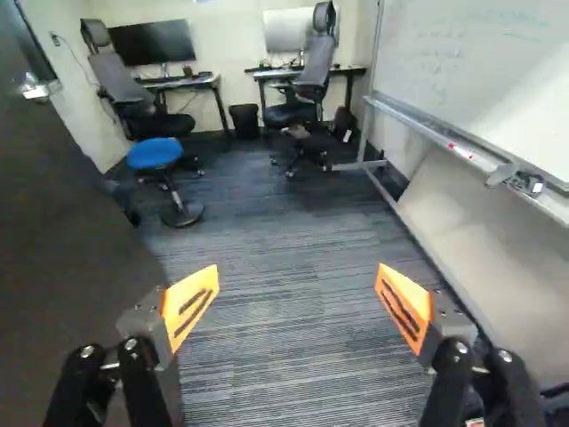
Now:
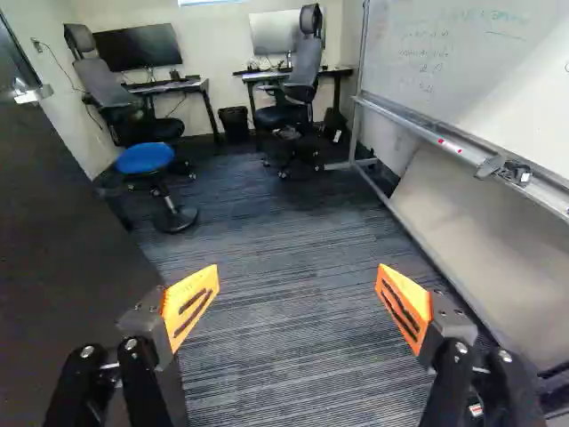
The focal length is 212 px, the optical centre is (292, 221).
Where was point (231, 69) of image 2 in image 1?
[243, 66]
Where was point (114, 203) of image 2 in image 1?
[121, 197]
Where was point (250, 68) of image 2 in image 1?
[262, 65]
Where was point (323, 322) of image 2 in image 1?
[322, 325]
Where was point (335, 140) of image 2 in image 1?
[345, 141]
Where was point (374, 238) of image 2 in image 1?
[379, 243]
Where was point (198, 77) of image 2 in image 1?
[210, 74]
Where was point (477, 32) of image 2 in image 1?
[494, 34]
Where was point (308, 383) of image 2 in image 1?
[301, 386]
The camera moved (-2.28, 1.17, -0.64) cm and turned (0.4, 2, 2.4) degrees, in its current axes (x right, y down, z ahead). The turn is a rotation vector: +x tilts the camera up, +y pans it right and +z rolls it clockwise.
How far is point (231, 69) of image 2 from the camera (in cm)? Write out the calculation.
Match in image 1: (243, 66)
Lens distortion: small
With the camera's turn undone = (243, 66) rotated by (-0.4, -2, -2.4) degrees = (229, 69)
Shift in x = 229 − 231 = -2 px, too small to triangulate
Depth by eye ≈ 253.6 cm
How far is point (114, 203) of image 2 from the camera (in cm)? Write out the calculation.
Match in image 1: (121, 197)
Lens distortion: small
With the camera's turn undone = (121, 197) rotated by (-0.4, -2, -2.4) degrees = (108, 205)
Shift in x = 108 − 114 = -6 px, too small to triangulate
Depth by eye ≈ 188.3 cm
